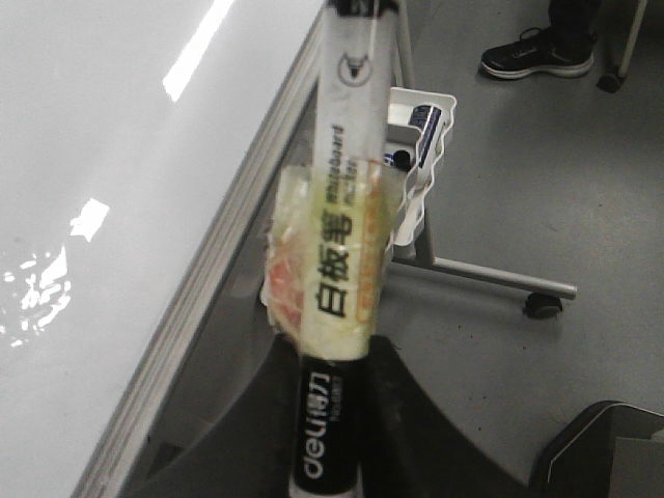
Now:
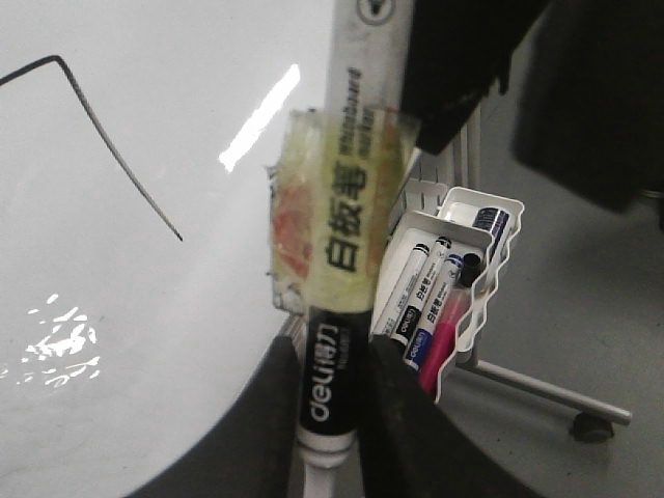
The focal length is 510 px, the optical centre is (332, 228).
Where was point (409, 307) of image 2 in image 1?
hidden
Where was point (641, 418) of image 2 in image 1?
[586, 291]
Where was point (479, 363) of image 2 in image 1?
[432, 261]
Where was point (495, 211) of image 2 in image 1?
[428, 108]
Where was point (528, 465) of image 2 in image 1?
[487, 345]
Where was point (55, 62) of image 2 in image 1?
out of view
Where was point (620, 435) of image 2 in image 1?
[568, 308]
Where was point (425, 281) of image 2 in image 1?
hidden
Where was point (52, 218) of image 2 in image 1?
out of view
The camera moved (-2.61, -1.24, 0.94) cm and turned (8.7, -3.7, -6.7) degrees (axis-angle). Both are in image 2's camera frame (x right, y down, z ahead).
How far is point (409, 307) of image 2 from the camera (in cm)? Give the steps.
Same point in image 1: hidden, so can't triangulate
Estimated depth ~ 42.5 cm
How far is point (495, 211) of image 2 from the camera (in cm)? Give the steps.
Same point in image 1: (428, 108)
Lens distortion: small
With the camera's turn undone = (428, 108) rotated by (-8.7, 3.7, 6.7) degrees = (469, 200)
Shift in x = 469 - 495 = -26 px
Pixels from centre = 469 - 332 = 137 px
Depth = (focal length * move right - pixels from centre * move ahead) / shift = (510 * (-2.61) - 137 * 0.94) / (-26) = (-1331.1 - 128.78) / (-26) = -1459.88 / (-26) = 56.1 cm
